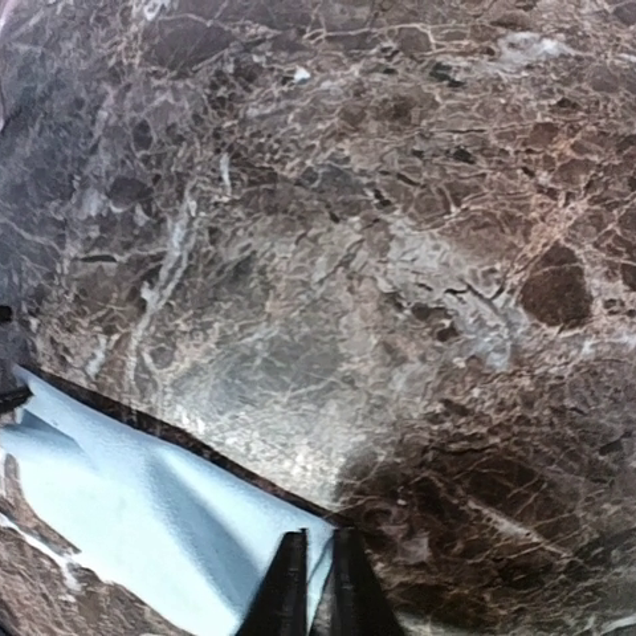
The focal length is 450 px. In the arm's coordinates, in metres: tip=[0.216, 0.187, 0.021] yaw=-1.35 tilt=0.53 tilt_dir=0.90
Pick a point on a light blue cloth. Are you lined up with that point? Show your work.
Light blue cloth: at (166, 526)
Going straight down, the gripper lands at: (338, 523)
Offset right in the picture ≈ -0.051 m
Offset up in the picture ≈ -0.010 m
Picture right, in the arm's axes = (cos(yaw), sin(yaw)) = (cos(-1.35), sin(-1.35)) = (0.219, -0.976)
Picture up, in the arm's axes = (-sin(yaw), cos(yaw)) = (0.976, 0.219)
Move = offset right × picture right + offset up × picture up = -0.051 × (0.219, -0.976) + (-0.010) × (0.976, 0.219) = (-0.021, 0.048) m
Goal = tip + move = (0.216, 0.187) + (-0.021, 0.048) = (0.195, 0.235) m
Distance to move = √((-0.021)² + 0.048²) = 0.052 m
Lined up (within 0.02 m)? 0.052 ≥ 0.02, so no
